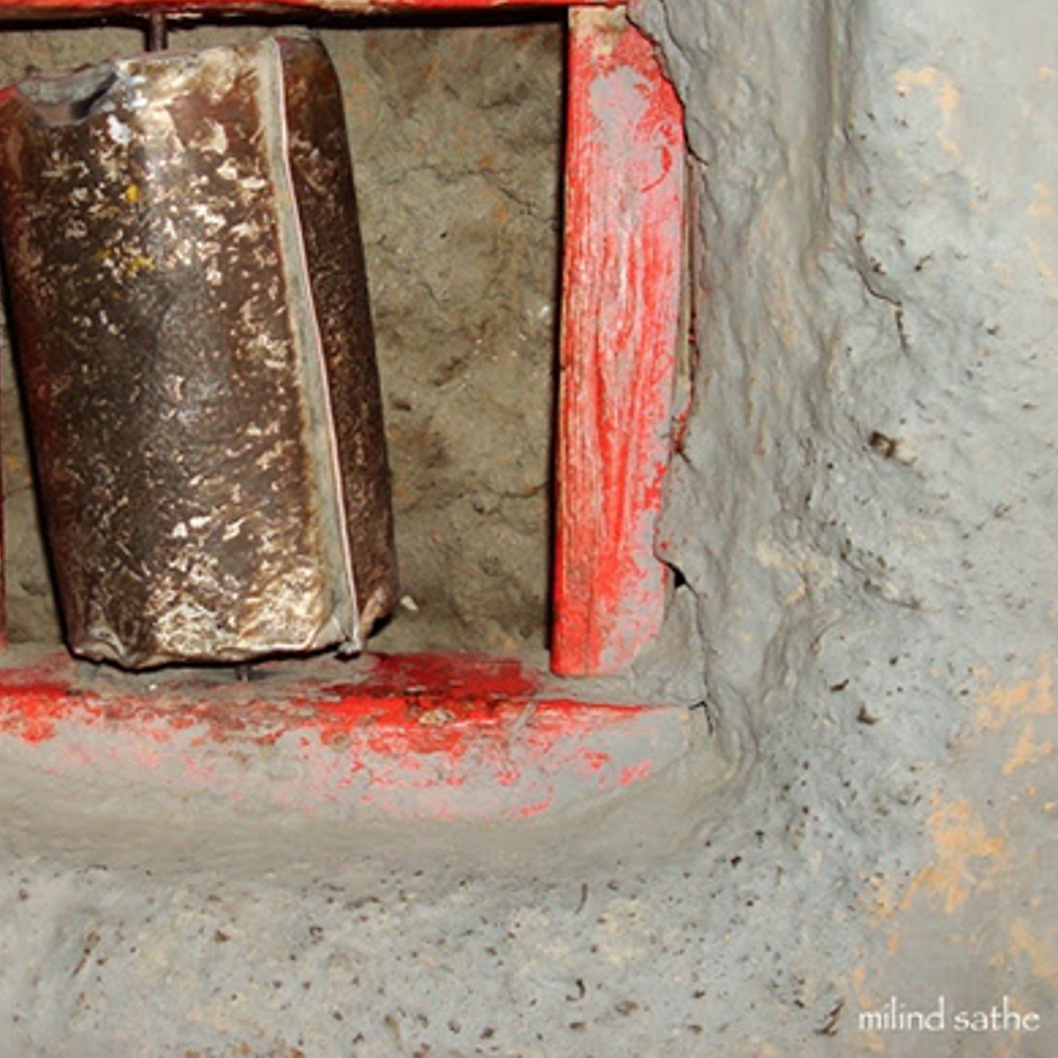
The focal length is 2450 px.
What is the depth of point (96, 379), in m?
0.825
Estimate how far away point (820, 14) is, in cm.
75.9
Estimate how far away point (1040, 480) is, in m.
0.760
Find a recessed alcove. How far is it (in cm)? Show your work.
Location: (425, 305)
Opposite edges: (387, 17), (431, 648)
Apparent size = √((431 − 387)² + (648 − 17)²) = 633 px
Real size ≈ 25.5 cm
Distance from the camera = focal length × real size ÷ apparent size = 2450 × 25.5 ÷ 633 = 98.7 cm
